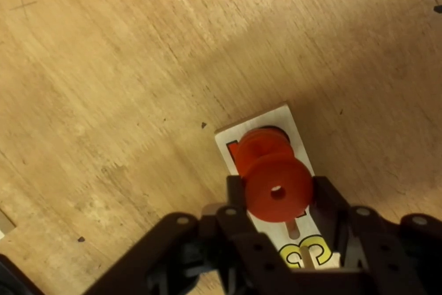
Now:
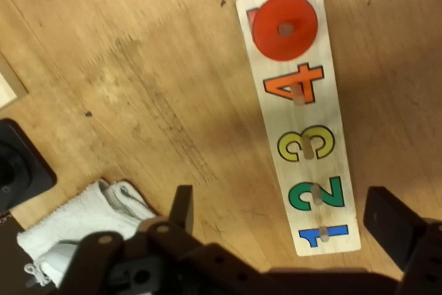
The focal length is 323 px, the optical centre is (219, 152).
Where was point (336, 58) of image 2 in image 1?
[315, 163]
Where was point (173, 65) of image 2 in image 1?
[162, 185]
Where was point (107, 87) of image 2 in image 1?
[98, 212]
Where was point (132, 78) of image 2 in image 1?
[122, 201]
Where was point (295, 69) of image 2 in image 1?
hidden
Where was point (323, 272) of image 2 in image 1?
on the gripper
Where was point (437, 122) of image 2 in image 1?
[425, 207]
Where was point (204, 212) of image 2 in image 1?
out of view
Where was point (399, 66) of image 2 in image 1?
[380, 163]
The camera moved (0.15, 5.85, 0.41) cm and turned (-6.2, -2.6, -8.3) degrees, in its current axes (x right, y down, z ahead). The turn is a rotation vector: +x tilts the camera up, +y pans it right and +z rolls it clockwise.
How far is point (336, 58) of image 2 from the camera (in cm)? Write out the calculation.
Same point in image 1: (315, 163)
Lens distortion: small
Without the rotation = (315, 163) rotated by (6.2, 2.6, 8.3) degrees = (331, 143)
Parallax in y = 143 - 58 = 85 px
Pixels from centre = 143 - 152 = -9 px
Depth = (focal length * move down - pixels from centre * move ahead) / parallax = (323 * 5.85 - (-9) * 0.41) / 85 = (1889.55 - (-3.69)) / 85 = 1893.24 / 85 = 22.3 cm
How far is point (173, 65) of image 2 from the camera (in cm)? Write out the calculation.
Same point in image 1: (162, 185)
Lens distortion: small
Without the rotation = (162, 185) rotated by (6.2, 2.6, 8.3) degrees = (176, 143)
Parallax in y = 143 - 65 = 78 px
Pixels from centre = 143 - 152 = -9 px
Depth = (focal length * move down - pixels from centre * move ahead) / parallax = (323 * 5.85 - (-9) * 0.41) / 78 = (1889.55 - (-3.69)) / 78 = 1893.24 / 78 = 24.3 cm
